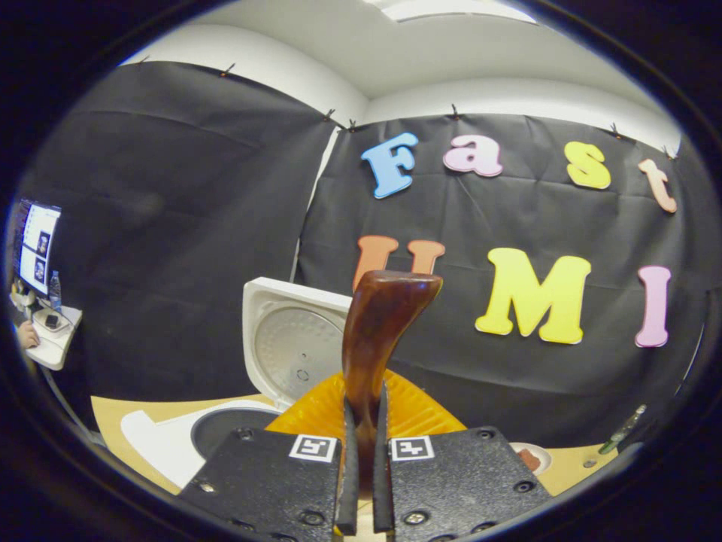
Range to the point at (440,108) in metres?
That's 0.941 metres.

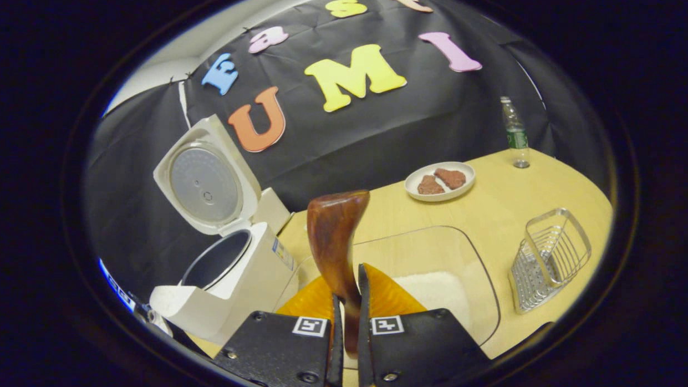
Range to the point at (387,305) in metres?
That's 0.079 metres.

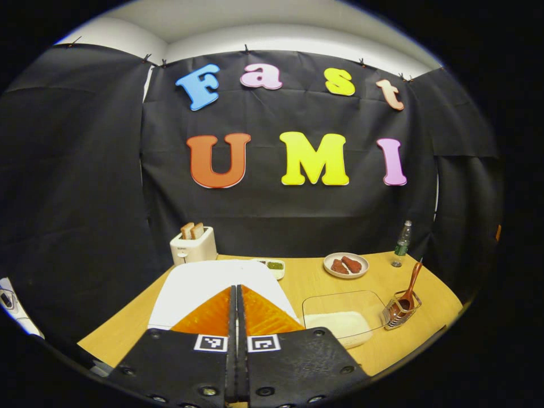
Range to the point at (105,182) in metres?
That's 0.509 metres.

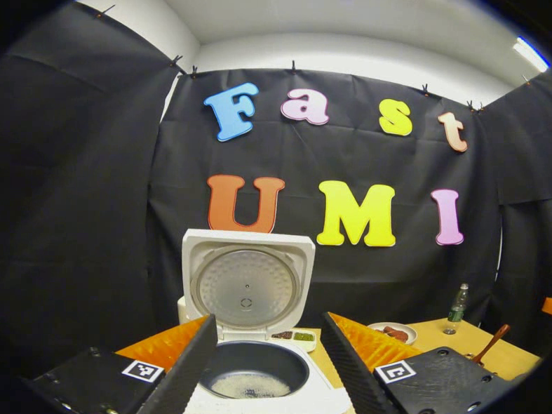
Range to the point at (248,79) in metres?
That's 0.922 metres.

